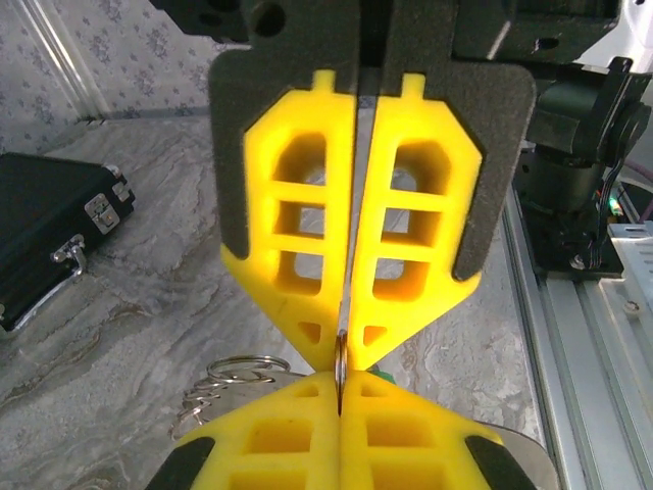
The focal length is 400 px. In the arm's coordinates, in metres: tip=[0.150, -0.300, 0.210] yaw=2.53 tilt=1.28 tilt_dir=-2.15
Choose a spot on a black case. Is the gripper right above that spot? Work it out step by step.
Black case: at (62, 206)
Where the gripper would land: (337, 396)
Error right in the image ~ -0.295 m
Error up in the image ~ 0.279 m
Image right, in the arm's axes = (cos(yaw), sin(yaw)) = (cos(2.53), sin(2.53)) = (-0.819, 0.574)
Image up, in the arm's axes = (-sin(yaw), cos(yaw)) = (-0.574, -0.819)
Move = error right * image right + error up * image up = -0.295 * (-0.819, 0.574) + 0.279 * (-0.574, -0.819) = (0.081, -0.398) m
New position = tip + move = (0.150, -0.300) + (0.081, -0.398) = (0.231, -0.698) m
Length of the move = sqrt(0.081**2 + (-0.398)**2) = 0.406 m
Lined up (within 0.02 m)? 0.406 >= 0.02, so no
